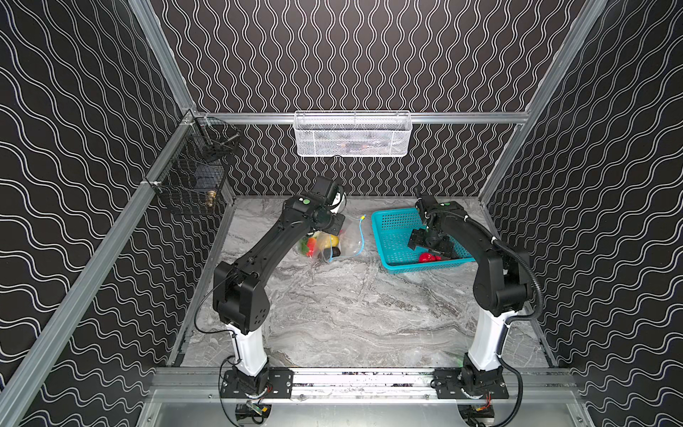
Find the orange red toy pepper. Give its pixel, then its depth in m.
(312, 246), 0.984 m
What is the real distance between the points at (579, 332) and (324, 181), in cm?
82.5
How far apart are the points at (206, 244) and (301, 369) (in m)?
0.63
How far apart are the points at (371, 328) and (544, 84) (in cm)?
96.6
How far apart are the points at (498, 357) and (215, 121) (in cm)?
110.7
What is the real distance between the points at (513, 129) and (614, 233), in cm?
52.4
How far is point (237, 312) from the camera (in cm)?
49.5
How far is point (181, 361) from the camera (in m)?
0.80
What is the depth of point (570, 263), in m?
0.77
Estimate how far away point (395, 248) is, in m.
1.06
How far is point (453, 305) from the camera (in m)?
0.92
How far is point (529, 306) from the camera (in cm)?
96.1
